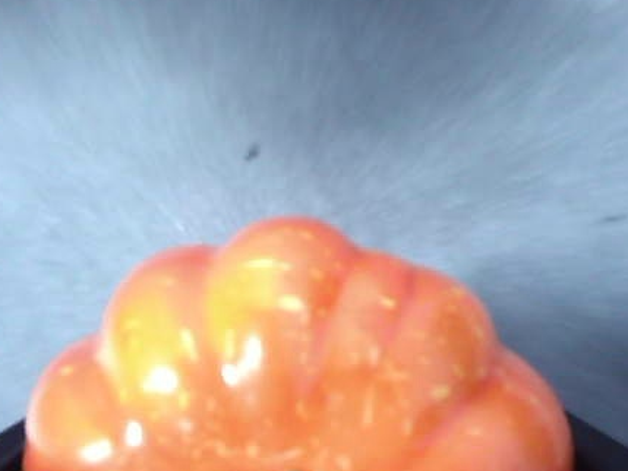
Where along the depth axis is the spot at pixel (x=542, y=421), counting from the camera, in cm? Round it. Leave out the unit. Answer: 8
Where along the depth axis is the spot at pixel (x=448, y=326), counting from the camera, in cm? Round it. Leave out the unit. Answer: 8
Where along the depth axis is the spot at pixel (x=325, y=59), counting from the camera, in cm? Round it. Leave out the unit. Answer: 21
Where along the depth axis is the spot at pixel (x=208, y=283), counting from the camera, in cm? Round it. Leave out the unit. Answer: 9
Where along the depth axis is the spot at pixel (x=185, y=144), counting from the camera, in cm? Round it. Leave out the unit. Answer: 21
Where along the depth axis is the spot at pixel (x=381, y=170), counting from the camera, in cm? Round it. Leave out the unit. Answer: 21
